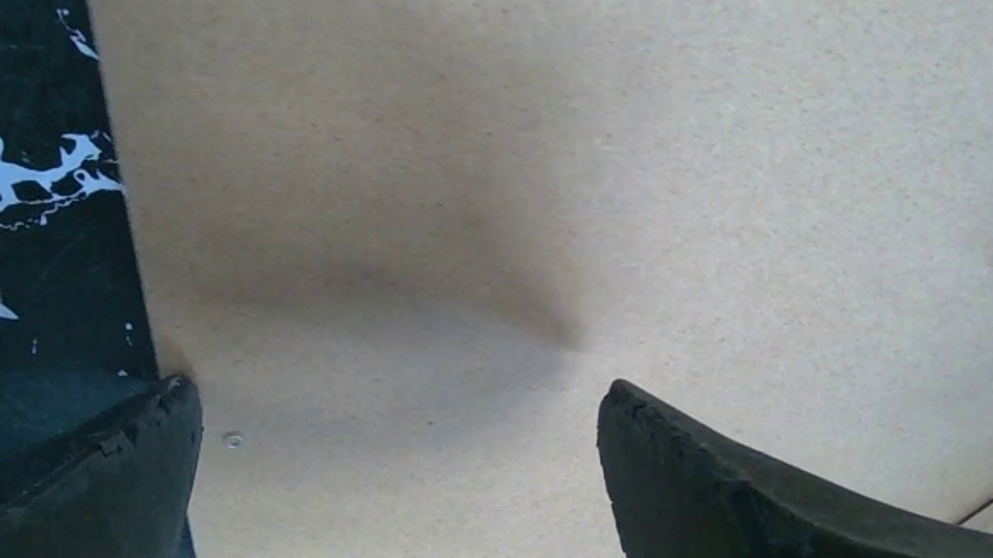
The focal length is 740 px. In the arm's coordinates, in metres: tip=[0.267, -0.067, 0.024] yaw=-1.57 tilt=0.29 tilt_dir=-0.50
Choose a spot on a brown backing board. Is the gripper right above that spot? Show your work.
Brown backing board: pixel (697, 141)
Spot straight below the gripper: (391, 366)
Error right in the picture ≈ 0.056 m
Error up in the picture ≈ 0.048 m
Picture right, in the arm's axes = (cos(yaw), sin(yaw)) = (cos(-1.57), sin(-1.57)) = (0.001, -1.000)
Picture up, in the arm's axes = (-sin(yaw), cos(yaw)) = (1.000, 0.001)
Move = error right × picture right + error up × picture up = 0.056 × (0.001, -1.000) + 0.048 × (1.000, 0.001) = (0.048, -0.056) m
Target = tip + move = (0.267, -0.067) + (0.048, -0.056) = (0.315, -0.123) m
Length of the move = √(0.048² + (-0.056)²) = 0.074 m
Lined up (within 0.02 m)? 0.074 ≥ 0.02, so no
